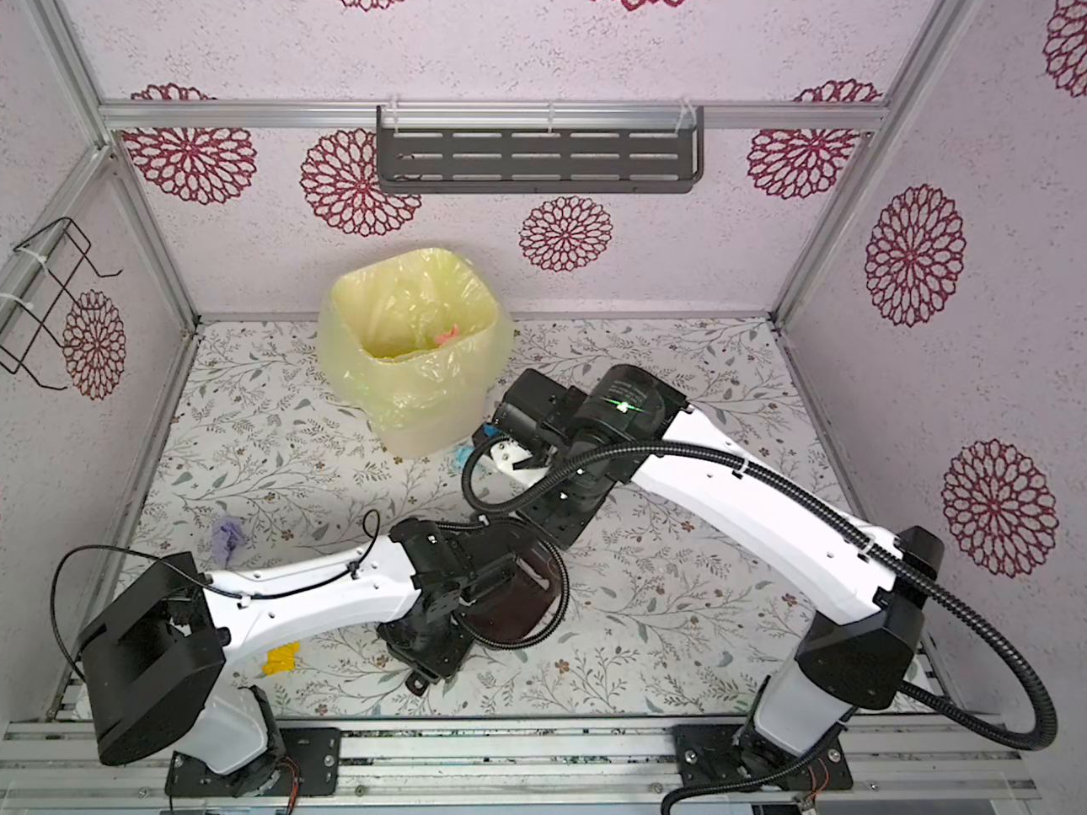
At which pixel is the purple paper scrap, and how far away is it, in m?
(228, 536), 0.929 m
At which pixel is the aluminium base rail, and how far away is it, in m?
(905, 759), 0.775 m
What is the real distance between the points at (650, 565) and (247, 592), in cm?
64.4
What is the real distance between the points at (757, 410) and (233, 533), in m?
0.893
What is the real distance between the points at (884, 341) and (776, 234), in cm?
26.8
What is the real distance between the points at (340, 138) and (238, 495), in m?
0.585
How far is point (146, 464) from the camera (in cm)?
106.7
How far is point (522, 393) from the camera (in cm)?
55.1
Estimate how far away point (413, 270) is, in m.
0.967
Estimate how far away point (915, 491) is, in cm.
94.1
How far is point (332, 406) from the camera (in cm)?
110.6
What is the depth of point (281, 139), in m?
0.988
